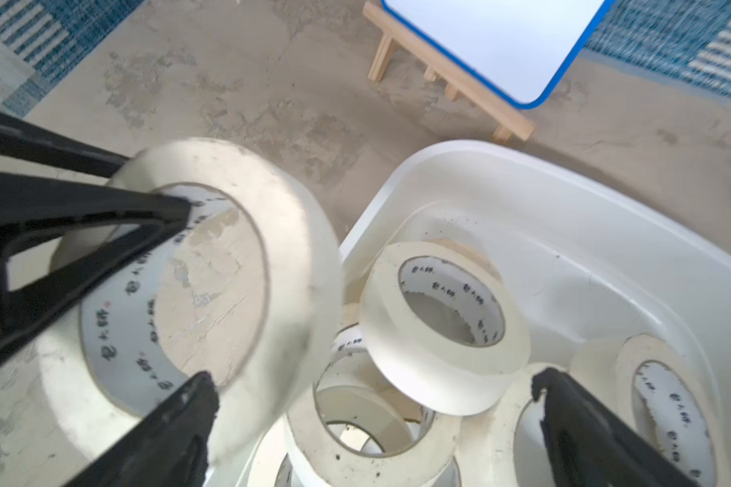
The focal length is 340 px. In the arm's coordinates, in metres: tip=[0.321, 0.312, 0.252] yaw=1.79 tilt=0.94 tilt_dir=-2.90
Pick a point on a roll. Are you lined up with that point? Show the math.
Roll: pixel (453, 374)
Where the gripper would land if it went straight down: (389, 390)
Offset right in the picture ≈ 0.039 m
Offset up in the picture ≈ 0.009 m
Picture right, in the arm's axes = (cos(yaw), sin(yaw)) = (cos(1.79), sin(1.79)) = (-0.217, 0.976)
Picture up, in the arm's axes = (-sin(yaw), cos(yaw)) = (-0.976, -0.217)
Move = offset right × picture right + offset up × picture up = 0.039 × (-0.217, 0.976) + 0.009 × (-0.976, -0.217) = (-0.017, 0.036) m
Target = tip + move = (0.321, 0.312) + (-0.017, 0.036) = (0.304, 0.348) m
Length of the move = √((-0.017)² + 0.036²) = 0.040 m
Lined up (within 0.02 m)? 0.040 ≥ 0.02, so no
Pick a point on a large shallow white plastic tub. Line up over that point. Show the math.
Large shallow white plastic tub: pixel (603, 268)
Where the gripper would land if it went straight down: (389, 390)
Offset right in the picture ≈ 0.210 m
Offset up in the picture ≈ 0.100 m
Picture right, in the arm's axes = (cos(yaw), sin(yaw)) = (cos(1.79), sin(1.79)) = (-0.217, 0.976)
Picture up, in the arm's axes = (-sin(yaw), cos(yaw)) = (-0.976, -0.217)
Move = offset right × picture right + offset up × picture up = 0.210 × (-0.217, 0.976) + 0.100 × (-0.976, -0.217) = (-0.143, 0.183) m
Target = tip + move = (0.321, 0.312) + (-0.143, 0.183) = (0.178, 0.495) m
Length of the move = √((-0.143)² + 0.183²) = 0.232 m
Lined up already (within 0.02 m)? 0.232 ≥ 0.02, so no
